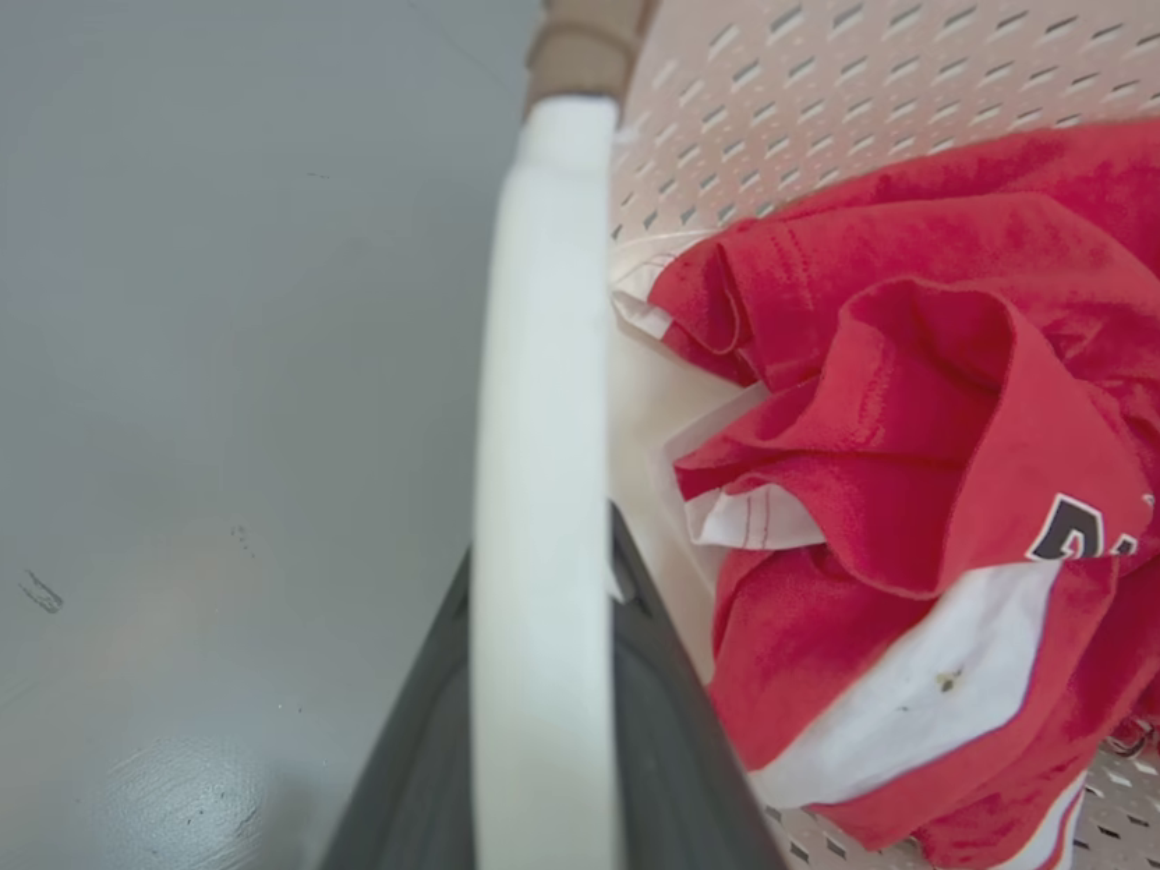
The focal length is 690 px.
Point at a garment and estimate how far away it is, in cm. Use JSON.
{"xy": [1053, 497], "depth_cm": 13.4}
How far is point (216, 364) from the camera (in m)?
0.20
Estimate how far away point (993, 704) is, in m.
0.15
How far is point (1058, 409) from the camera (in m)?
0.13
